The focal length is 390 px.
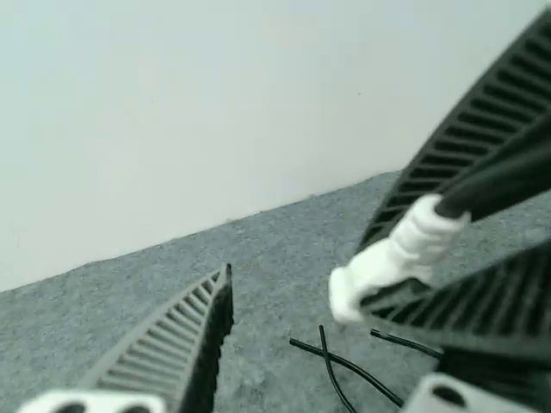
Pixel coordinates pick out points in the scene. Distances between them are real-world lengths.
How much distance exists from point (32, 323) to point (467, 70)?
25.23 inches

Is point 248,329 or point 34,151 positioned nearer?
point 248,329

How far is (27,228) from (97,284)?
10.2cm

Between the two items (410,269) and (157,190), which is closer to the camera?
(410,269)

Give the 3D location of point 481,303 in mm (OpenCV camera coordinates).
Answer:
(36, 17, 68)

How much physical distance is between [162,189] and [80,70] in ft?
0.51

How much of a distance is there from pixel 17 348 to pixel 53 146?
21.0 centimetres

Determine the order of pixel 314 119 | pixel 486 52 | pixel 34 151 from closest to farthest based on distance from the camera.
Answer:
1. pixel 34 151
2. pixel 314 119
3. pixel 486 52

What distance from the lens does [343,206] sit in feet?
1.70

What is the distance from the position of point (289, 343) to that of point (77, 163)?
30.4 cm

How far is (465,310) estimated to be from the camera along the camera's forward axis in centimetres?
7.0

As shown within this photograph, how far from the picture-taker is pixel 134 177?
0.46 metres

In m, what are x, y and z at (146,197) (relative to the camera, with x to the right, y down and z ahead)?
(-0.156, -0.012, 0.478)

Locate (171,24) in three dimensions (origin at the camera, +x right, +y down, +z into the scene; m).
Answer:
(-0.108, -0.194, 0.413)

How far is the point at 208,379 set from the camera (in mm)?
92

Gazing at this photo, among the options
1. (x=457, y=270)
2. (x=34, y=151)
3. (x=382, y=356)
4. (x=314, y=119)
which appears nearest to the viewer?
(x=382, y=356)

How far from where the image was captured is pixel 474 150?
8.2 cm

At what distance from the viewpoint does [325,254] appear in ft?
1.43

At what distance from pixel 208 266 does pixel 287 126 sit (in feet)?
0.67

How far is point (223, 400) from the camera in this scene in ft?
0.99

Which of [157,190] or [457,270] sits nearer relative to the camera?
[457,270]

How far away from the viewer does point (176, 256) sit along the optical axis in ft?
1.56

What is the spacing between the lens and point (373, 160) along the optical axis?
569 mm
